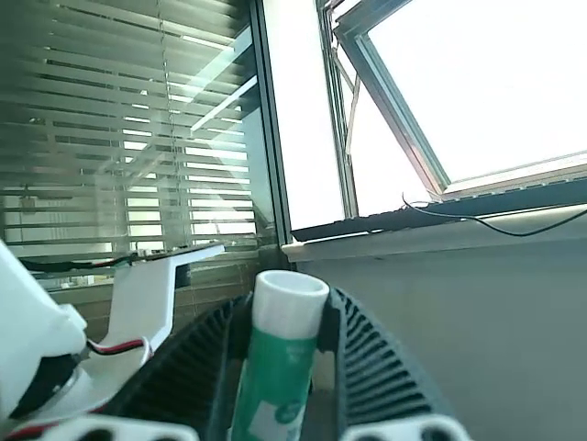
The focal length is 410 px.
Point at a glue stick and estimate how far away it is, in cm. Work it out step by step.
Position in the image: (278, 359)
Edge pixels: (248, 353), (313, 365)
Size in pixels = sqrt((313 - 248)^2 + (365 - 353)^2) = 66 px
Actual size: about 2.0 cm
Distance = focal length * actual size / size in pixels = 410 * 2.0 / 66 = 12.4 cm
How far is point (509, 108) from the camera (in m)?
0.811
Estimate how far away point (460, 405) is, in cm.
50.3
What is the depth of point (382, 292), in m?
0.586
